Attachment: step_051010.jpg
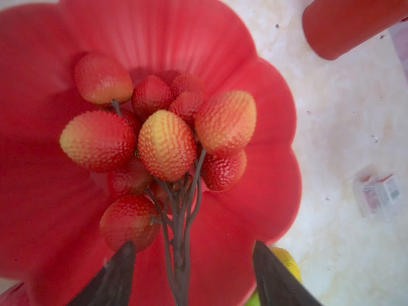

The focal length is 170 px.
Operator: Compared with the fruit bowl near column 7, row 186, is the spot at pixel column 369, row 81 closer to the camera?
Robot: no
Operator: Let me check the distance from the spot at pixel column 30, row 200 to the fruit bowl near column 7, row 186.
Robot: around 1.5 cm
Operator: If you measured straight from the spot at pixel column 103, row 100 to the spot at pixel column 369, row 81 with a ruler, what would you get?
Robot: around 42.3 cm
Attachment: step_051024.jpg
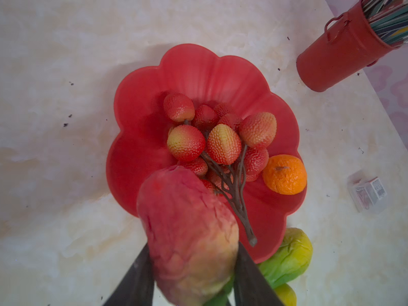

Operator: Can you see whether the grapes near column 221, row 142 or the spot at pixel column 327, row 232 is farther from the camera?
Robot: the spot at pixel column 327, row 232
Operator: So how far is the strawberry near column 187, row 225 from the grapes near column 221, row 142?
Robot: around 10.5 cm
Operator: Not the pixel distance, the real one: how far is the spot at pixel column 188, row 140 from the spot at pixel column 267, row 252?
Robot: around 14.5 cm
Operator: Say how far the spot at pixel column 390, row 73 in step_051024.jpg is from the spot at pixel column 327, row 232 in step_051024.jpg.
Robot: around 46.2 cm
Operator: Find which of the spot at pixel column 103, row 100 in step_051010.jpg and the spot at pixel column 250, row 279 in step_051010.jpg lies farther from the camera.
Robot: the spot at pixel column 250, row 279 in step_051010.jpg
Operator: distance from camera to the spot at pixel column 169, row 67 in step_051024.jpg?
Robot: around 21.0 cm
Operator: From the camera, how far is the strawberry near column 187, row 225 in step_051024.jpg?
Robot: around 7.7 cm
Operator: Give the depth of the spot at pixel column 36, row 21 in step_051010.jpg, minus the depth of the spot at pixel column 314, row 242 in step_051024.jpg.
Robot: -18.0 cm
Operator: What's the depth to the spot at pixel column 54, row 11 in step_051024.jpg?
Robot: around 21.9 cm
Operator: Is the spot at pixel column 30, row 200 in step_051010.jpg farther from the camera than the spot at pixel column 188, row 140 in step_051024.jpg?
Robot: no
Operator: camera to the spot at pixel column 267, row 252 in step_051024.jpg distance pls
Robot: around 19.3 cm
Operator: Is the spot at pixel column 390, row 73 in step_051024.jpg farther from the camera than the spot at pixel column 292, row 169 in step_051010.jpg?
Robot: yes
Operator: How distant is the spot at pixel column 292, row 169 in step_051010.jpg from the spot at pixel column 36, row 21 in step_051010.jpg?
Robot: around 22.4 cm
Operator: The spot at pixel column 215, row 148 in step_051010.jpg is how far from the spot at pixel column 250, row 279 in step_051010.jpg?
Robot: around 10.9 cm
